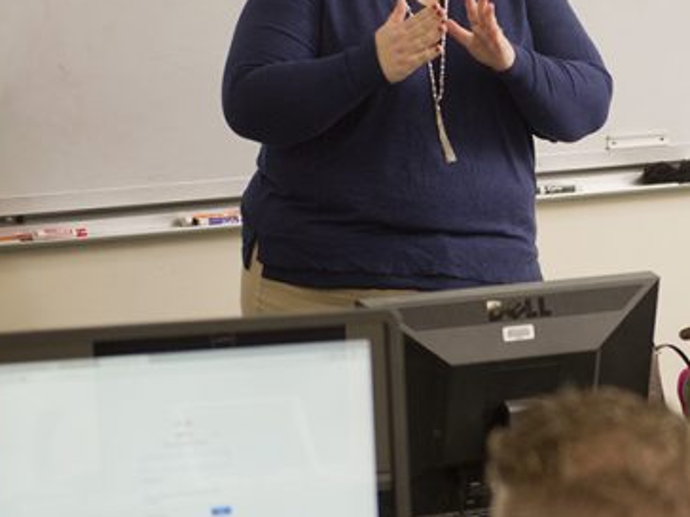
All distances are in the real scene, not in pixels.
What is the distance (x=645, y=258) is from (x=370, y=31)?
52.7 inches

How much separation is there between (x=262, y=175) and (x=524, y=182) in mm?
453

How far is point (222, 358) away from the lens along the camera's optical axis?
2789 millimetres

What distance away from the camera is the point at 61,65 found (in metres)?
4.57

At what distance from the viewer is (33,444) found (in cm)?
273

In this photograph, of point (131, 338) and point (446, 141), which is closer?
point (131, 338)

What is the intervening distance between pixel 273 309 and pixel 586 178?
115 cm

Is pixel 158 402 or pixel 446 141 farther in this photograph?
pixel 446 141

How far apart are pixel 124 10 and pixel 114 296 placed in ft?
1.79

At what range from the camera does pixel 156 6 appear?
4.64 meters

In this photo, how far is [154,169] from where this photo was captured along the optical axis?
4.71 m

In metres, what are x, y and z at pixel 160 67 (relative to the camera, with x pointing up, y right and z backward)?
(0.36, -0.35, -4.67)

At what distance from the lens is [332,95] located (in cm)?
394

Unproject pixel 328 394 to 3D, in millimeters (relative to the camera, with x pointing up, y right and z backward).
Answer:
(-158, -18, -2830)

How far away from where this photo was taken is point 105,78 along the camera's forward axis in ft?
15.2

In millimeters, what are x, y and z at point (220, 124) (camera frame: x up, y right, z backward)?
(260, -238, -4755)

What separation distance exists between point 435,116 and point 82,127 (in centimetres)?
83

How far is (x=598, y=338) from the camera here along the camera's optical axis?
10.8ft

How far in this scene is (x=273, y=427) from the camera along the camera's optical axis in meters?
2.81

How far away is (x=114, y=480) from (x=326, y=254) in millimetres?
1422

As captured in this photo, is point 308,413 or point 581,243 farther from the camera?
point 581,243

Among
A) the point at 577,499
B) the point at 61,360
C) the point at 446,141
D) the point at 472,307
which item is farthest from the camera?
the point at 446,141

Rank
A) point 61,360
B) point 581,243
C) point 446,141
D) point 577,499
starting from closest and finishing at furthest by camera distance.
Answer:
point 577,499 → point 61,360 → point 446,141 → point 581,243
